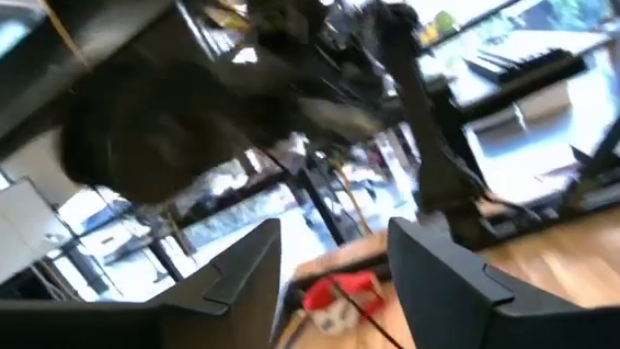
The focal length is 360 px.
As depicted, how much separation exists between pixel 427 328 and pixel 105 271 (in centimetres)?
456.7

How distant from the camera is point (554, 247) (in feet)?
1.670

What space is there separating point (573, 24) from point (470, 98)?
261.2 centimetres

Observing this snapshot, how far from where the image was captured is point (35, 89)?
3.395 meters

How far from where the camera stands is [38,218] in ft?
11.699

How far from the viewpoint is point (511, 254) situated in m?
0.540

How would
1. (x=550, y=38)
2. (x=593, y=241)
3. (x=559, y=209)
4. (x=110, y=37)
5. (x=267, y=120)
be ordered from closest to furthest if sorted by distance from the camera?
1. (x=267, y=120)
2. (x=593, y=241)
3. (x=559, y=209)
4. (x=550, y=38)
5. (x=110, y=37)

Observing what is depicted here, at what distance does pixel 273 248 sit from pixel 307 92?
166 millimetres

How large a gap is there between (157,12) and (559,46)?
3.159 metres

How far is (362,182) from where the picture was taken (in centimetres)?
341.4

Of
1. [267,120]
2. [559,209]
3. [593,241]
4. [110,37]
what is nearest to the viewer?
[267,120]

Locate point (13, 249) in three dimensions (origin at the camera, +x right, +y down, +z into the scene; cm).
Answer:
(-287.9, 72.9, 331.8)

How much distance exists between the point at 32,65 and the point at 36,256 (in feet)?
6.195

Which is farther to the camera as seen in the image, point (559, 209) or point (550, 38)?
point (550, 38)

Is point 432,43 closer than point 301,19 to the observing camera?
No

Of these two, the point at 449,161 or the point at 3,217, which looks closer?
the point at 449,161

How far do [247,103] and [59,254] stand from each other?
174.28 inches

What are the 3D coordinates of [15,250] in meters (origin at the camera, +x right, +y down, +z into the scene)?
(-2.868, 0.742, 3.330)

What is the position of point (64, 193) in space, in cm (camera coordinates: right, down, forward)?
(-263.8, 20.5, 368.7)

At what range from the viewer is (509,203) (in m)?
0.593

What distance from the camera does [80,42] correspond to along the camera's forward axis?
3.215 m

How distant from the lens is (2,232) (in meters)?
3.300

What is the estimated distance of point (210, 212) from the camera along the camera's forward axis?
2055 mm
